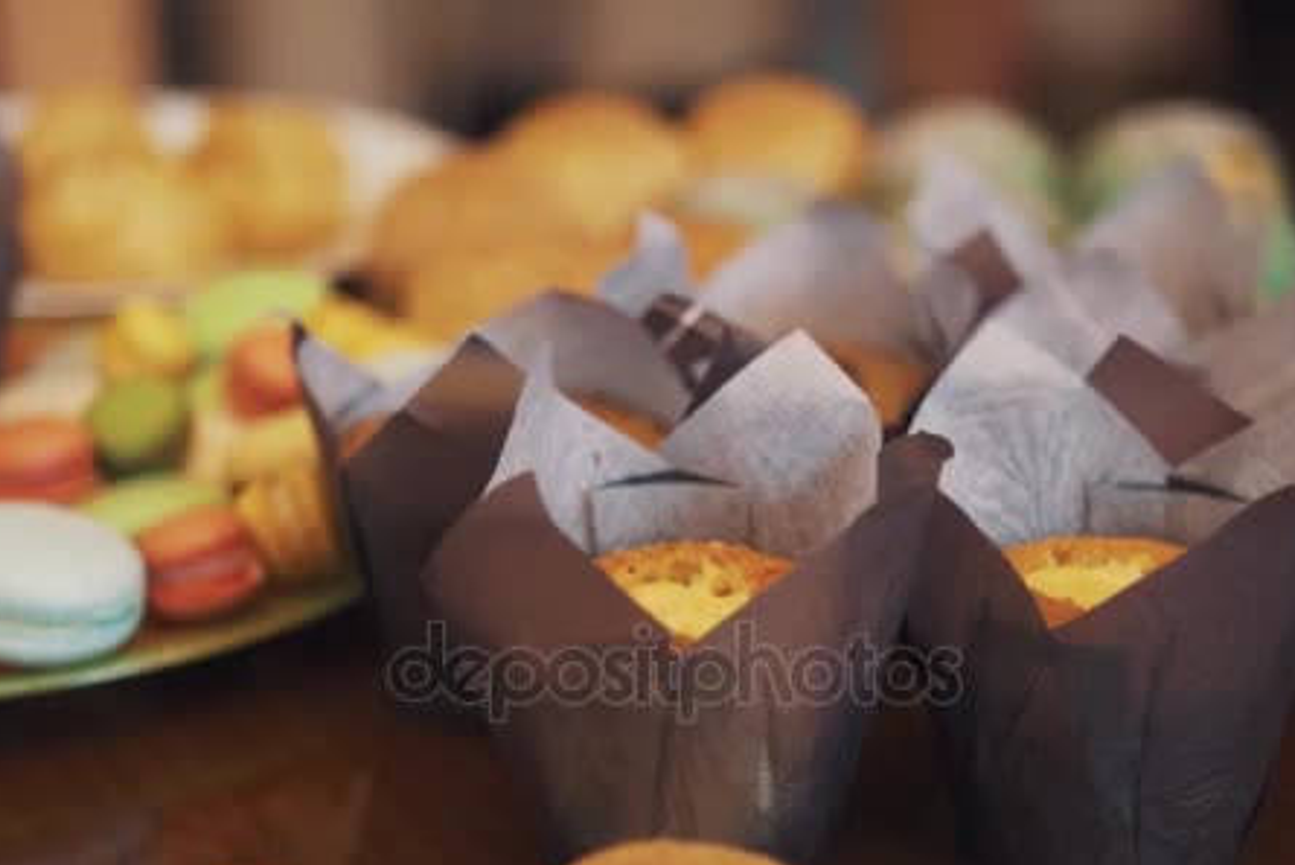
Looking at the blue macaron at (33, 583) and the muffin at (120, 222), the camera sits closer to the blue macaron.
The length of the muffin at (120, 222) is about 0.06 meters.
Taking depth into account, the white plate at (176, 132) and the paper cupcake case at (1159, 653) are 0.52 meters apart.
The paper cupcake case at (1159, 653) appears at a camera distance of 0.61 meters.
In camera coordinates, the white plate at (176, 132) has a depth of 1.04 meters.
